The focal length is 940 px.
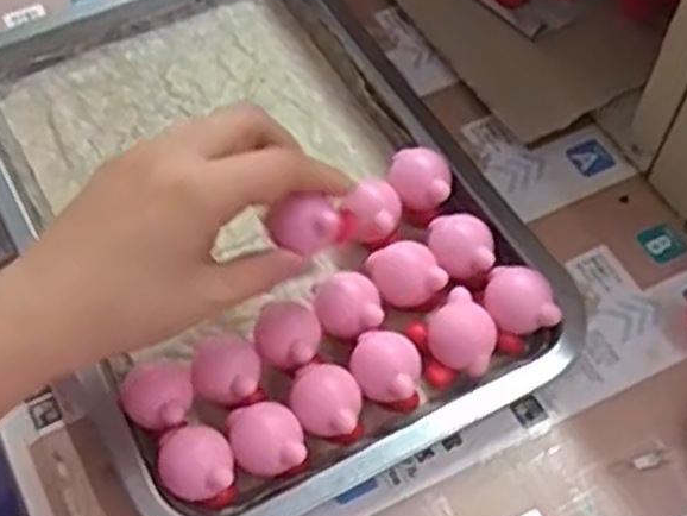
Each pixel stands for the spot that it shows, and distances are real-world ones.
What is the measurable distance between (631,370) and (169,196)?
0.227m

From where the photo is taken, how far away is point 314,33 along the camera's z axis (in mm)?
524

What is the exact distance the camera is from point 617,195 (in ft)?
1.573

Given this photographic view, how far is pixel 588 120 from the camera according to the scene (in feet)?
1.631

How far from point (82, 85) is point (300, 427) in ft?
0.787

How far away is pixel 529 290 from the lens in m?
0.412

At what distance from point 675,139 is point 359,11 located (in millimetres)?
190

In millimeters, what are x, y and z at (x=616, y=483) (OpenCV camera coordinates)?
(115, 95, 396)

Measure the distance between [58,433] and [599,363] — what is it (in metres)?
0.243

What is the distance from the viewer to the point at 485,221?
436 millimetres

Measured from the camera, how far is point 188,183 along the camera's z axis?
0.330m

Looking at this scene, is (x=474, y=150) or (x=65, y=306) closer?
(x=65, y=306)

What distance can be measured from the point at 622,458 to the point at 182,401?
0.617 feet

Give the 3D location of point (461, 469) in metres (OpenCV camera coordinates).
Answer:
(0.050, 0.090, 0.399)

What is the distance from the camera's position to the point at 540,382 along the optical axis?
403mm

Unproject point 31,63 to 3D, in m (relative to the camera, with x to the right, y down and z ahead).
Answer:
(-0.170, -0.105, 0.511)

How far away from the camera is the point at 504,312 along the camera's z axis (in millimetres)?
414

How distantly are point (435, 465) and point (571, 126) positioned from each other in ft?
0.655

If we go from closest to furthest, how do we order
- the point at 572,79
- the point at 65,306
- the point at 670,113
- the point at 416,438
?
the point at 65,306
the point at 416,438
the point at 670,113
the point at 572,79

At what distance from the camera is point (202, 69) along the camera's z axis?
51.9 centimetres

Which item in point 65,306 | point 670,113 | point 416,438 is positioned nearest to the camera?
point 65,306

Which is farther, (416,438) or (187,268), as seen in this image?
(416,438)

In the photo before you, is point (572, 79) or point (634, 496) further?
point (572, 79)
